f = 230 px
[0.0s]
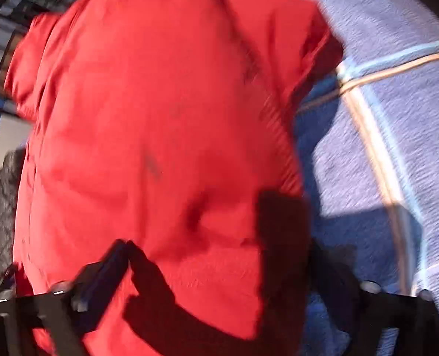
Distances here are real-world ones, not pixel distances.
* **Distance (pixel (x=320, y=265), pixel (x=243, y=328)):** 1.6 inches
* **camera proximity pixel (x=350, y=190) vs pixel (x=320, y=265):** pixel (x=320, y=265)
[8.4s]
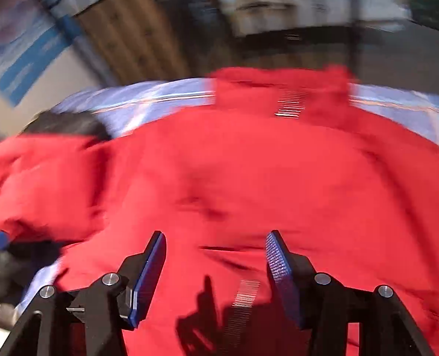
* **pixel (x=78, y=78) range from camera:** 40.2 inches
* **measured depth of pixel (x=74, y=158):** 11.5 inches
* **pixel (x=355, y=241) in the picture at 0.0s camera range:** 5.7 inches
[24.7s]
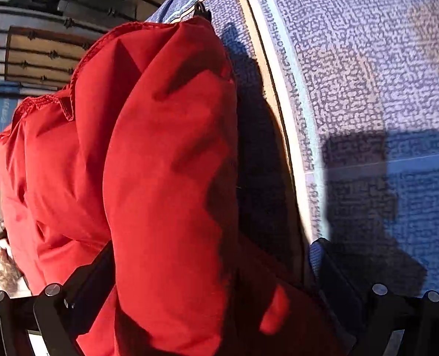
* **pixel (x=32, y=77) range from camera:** 30.0 inches
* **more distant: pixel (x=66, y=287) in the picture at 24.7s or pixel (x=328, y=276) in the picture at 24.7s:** pixel (x=328, y=276) in the picture at 24.7s
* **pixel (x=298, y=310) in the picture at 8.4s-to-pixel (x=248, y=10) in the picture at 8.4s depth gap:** 34.6 inches
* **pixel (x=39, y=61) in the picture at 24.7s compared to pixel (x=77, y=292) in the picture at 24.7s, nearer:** pixel (x=77, y=292) in the picture at 24.7s
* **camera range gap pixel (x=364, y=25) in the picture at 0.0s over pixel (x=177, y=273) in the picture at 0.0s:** 2.4 inches
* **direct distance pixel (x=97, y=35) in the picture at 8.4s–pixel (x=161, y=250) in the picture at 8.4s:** 43.6 inches
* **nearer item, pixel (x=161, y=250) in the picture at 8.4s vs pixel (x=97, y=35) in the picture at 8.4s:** pixel (x=161, y=250) in the picture at 8.4s
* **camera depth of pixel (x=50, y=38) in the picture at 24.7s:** 23.2 inches
